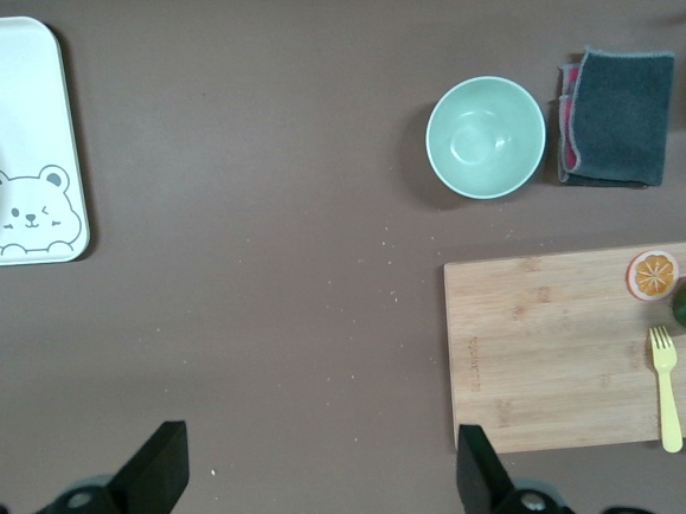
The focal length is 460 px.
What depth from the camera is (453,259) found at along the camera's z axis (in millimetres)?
530

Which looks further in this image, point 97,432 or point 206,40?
point 97,432

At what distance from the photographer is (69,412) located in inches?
22.88

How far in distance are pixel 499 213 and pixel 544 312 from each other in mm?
125

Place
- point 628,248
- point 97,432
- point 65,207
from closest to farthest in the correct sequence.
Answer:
1. point 628,248
2. point 65,207
3. point 97,432

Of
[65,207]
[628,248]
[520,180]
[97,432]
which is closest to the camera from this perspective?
[520,180]

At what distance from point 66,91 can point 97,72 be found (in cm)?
4.0

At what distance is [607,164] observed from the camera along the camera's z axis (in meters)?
0.476

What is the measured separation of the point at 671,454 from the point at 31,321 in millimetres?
807

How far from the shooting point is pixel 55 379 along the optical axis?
57.6 centimetres

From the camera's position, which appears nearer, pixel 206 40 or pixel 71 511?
pixel 71 511

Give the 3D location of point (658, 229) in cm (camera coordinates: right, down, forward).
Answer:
(36.2, -3.2, 51.2)

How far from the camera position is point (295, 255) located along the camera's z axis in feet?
1.769

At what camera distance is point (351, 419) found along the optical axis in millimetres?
564

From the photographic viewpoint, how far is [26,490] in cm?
59.8

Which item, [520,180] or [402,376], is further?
[402,376]

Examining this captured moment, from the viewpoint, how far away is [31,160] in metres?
0.538

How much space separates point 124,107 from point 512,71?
43.4cm

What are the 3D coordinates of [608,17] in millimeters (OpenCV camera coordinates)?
(286, -259, 487)

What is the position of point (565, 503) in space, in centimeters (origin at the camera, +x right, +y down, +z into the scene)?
(28.0, 31.1, 55.6)

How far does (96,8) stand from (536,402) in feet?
2.203

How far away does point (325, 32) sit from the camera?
0.505m

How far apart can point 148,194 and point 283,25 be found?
0.801ft
